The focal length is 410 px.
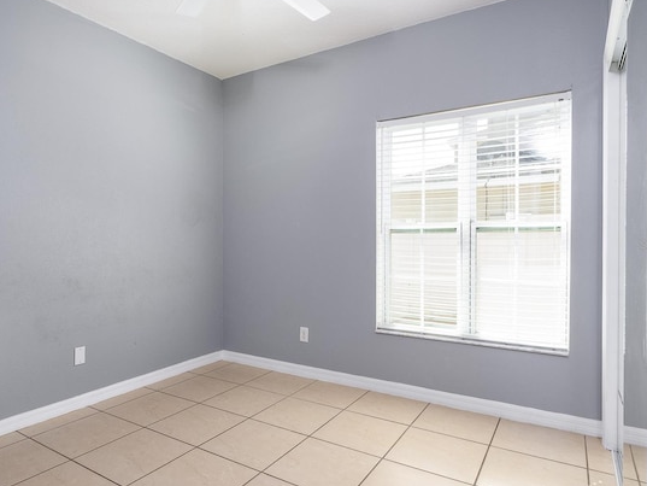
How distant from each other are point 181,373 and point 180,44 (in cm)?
271

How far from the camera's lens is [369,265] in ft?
10.4

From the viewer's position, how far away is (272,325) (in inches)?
143

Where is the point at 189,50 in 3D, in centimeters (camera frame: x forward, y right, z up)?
(328, -109, 157)

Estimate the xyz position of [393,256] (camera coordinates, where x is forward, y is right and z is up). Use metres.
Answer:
(3.14, 0.52, -0.10)

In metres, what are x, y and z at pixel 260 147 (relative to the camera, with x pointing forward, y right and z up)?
(3.68, -0.57, 0.86)

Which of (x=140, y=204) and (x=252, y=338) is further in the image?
(x=252, y=338)

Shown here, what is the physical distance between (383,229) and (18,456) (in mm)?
2637

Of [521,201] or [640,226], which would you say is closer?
[640,226]

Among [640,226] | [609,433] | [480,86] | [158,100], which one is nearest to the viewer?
[640,226]

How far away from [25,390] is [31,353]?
0.22 metres

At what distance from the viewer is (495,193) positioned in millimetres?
2758

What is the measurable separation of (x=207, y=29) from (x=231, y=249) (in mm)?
1857

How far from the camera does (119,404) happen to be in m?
2.79

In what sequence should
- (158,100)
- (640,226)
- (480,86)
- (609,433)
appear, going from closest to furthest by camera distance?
(640,226), (609,433), (480,86), (158,100)

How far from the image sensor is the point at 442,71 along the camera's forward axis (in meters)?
2.89

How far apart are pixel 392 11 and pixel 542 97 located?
1.13 meters

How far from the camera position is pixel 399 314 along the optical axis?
3.11 m

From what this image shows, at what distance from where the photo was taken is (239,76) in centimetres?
381

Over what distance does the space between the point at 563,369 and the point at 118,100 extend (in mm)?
3510

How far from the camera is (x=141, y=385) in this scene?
313 cm

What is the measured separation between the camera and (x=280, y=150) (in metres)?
3.57

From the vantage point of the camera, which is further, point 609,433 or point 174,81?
point 174,81
